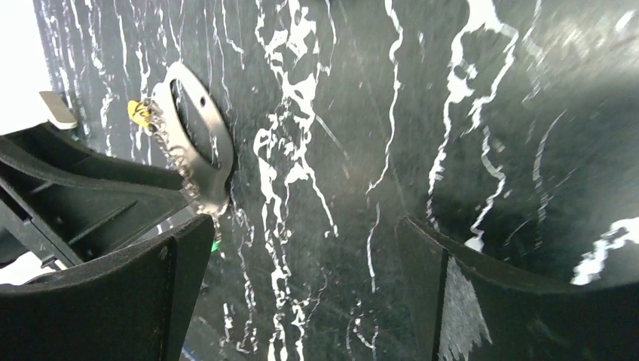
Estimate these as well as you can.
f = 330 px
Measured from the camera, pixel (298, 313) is 240 mm away.
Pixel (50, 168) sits 212 mm from the camera.
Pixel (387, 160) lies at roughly 167 mm from the camera.
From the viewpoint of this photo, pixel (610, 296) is 43 mm away.
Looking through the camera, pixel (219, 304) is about 319 mm away.
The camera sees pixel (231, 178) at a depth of 261 mm.
